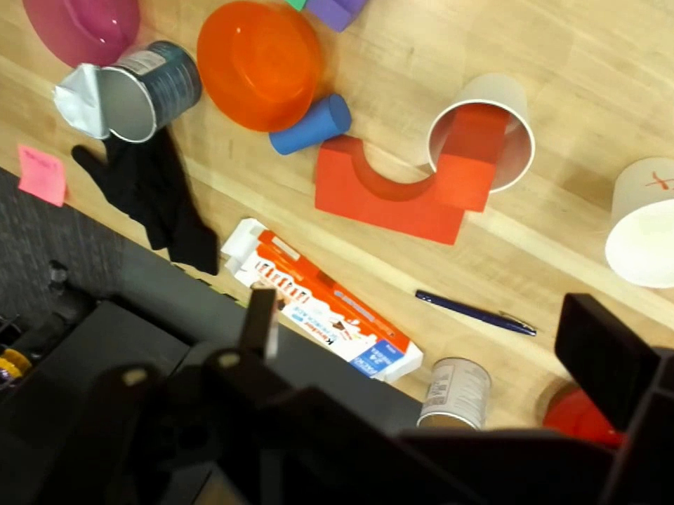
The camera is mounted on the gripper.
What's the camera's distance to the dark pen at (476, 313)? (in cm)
Its depth is about 60.1 centimetres.

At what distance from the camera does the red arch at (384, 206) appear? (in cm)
Looks like 51.7 centimetres.

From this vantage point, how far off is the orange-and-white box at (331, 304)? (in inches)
It's 25.5 inches away.

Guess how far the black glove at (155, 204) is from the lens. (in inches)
I'd say 23.9 inches.

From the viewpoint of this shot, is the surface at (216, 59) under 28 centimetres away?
nope

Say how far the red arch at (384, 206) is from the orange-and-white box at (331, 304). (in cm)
Straight line: 18.1 centimetres.

